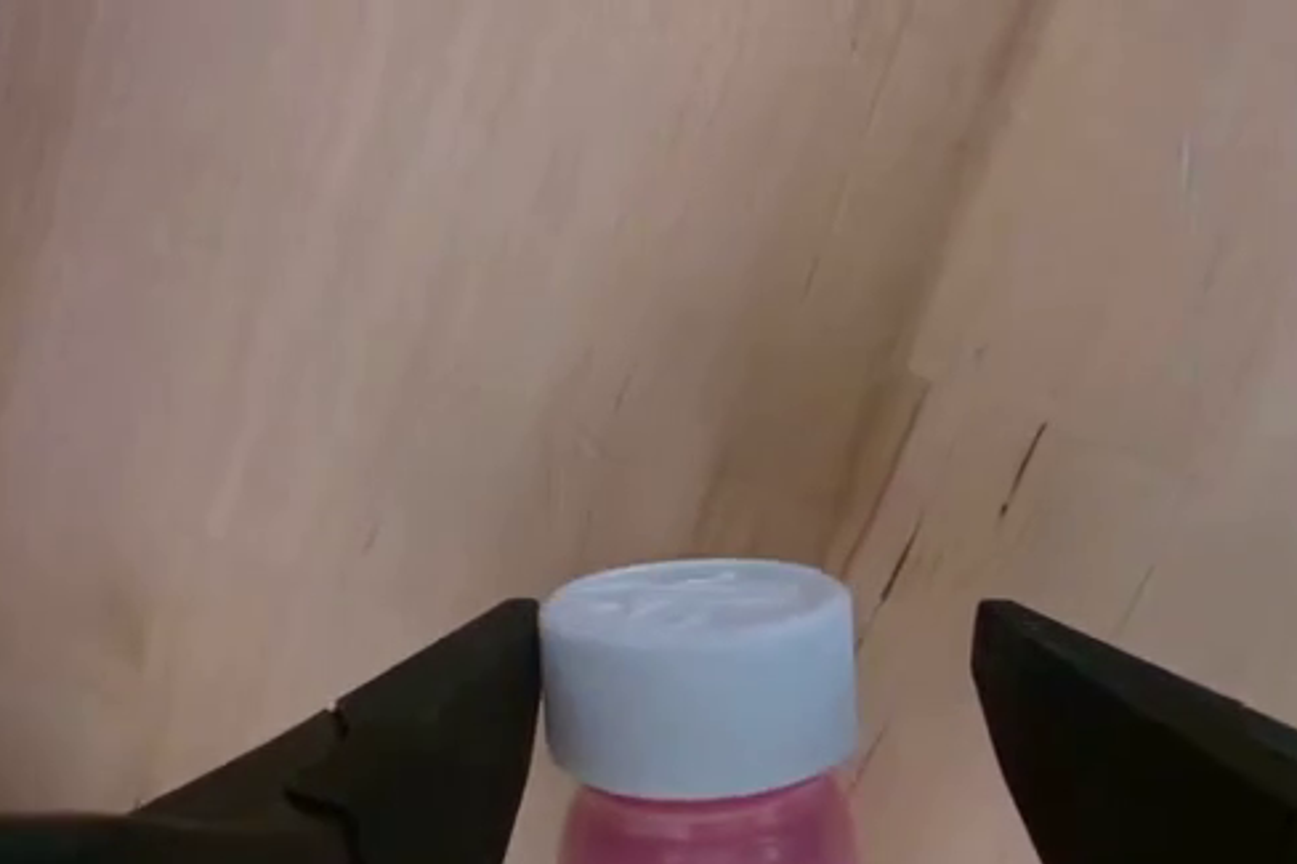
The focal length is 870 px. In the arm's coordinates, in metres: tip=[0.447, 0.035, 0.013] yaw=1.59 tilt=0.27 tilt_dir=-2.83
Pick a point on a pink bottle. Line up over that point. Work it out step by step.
Pink bottle: pixel (700, 772)
Going straight down, the gripper lands at: (770, 632)
Offset right in the picture: about -0.007 m
Offset up in the picture: about -0.008 m
Picture right, in the arm's axes = (cos(yaw), sin(yaw)) = (cos(1.59), sin(1.59)) = (-0.019, 1.000)
Picture up, in the arm's axes = (-sin(yaw), cos(yaw)) = (-1.000, -0.019)
Move = offset right * picture right + offset up * picture up = -0.007 * (-0.019, 1.000) + (-0.008) * (-1.000, -0.019) = (0.008, -0.007) m
New position = tip + move = (0.447, 0.035) + (0.008, -0.007) = (0.455, 0.028) m
Distance to move = sqrt(0.008^2 + (-0.007)^2) = 0.011 m
Lined up before moving (within 0.02 m)? 0.011 < 0.02, so yes
